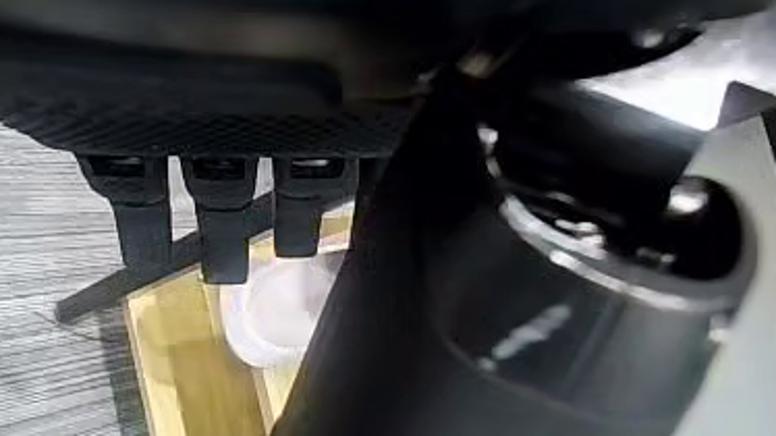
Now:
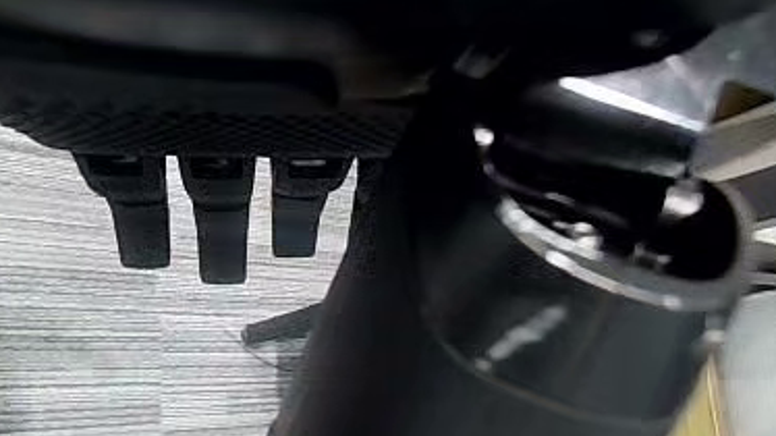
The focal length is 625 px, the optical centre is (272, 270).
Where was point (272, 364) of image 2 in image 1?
[95, 337]
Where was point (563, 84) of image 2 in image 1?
moved
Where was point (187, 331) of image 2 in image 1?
out of view
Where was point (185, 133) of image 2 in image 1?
on the gripper
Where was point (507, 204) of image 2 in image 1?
on the gripper
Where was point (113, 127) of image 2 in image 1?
on the gripper
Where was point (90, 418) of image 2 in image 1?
out of view
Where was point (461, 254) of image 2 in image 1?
on the gripper
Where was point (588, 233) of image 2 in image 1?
on the gripper
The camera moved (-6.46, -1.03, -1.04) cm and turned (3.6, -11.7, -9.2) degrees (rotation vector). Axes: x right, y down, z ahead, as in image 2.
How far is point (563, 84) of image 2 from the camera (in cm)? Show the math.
In image 1: it moved, so can't triangulate
Depth: about 5.6 cm
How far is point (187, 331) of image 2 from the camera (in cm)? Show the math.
In image 1: out of view, so can't triangulate
Depth: about 64.9 cm
